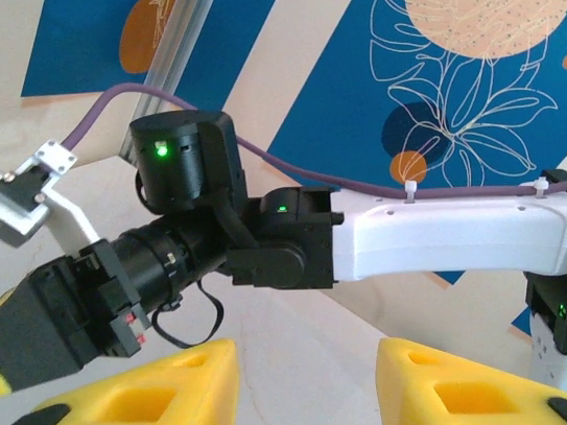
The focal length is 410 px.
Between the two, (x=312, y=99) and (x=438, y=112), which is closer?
(x=438, y=112)

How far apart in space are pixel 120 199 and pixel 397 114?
47.5cm

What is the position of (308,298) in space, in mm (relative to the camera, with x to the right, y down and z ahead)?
(43, 147, 706)

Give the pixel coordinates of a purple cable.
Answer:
[312,173]

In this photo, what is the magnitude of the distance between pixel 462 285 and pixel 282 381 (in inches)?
15.55

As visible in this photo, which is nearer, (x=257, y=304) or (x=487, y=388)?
(x=487, y=388)

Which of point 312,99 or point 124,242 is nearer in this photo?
point 124,242

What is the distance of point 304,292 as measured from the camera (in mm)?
715

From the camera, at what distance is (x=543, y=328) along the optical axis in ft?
1.135

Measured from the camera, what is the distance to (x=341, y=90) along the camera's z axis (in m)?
0.690

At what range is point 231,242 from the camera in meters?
0.297

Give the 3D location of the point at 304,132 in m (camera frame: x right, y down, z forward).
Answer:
(0.038, -0.143, 0.730)

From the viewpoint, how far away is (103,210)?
0.631 m

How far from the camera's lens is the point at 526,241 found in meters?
0.286

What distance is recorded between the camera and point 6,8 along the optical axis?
443 mm

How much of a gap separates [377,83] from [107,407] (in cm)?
67.6

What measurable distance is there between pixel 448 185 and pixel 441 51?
8.54 inches

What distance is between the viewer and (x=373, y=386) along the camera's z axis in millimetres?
603
